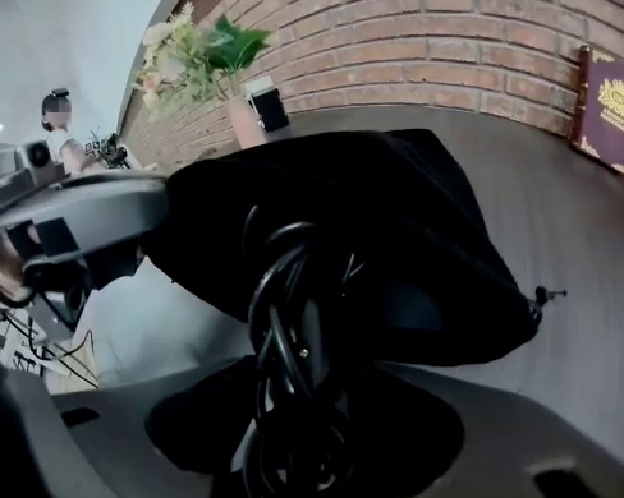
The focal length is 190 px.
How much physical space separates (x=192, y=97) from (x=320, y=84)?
0.433 meters

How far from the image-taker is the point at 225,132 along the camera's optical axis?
951mm

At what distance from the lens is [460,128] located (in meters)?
0.286

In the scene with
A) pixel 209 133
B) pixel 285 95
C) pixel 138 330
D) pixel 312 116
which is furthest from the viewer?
pixel 209 133

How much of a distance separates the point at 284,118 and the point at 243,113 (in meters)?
0.229

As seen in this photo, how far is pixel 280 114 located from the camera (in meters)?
0.516

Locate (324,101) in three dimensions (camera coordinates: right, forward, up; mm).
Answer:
(45, 562, 492)

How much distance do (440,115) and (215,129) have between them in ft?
3.745

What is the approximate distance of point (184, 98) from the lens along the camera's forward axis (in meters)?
0.267

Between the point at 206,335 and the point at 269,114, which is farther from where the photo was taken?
the point at 269,114

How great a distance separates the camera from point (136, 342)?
0.146 meters

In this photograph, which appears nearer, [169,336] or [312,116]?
[169,336]

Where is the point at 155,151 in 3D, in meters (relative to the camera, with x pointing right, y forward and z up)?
(-1.850, 1.789, 1.215)

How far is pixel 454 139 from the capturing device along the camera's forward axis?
257mm

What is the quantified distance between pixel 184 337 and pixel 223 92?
16.45 inches

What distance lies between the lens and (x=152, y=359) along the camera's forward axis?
0.133 m

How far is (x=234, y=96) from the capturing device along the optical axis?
0.318 m
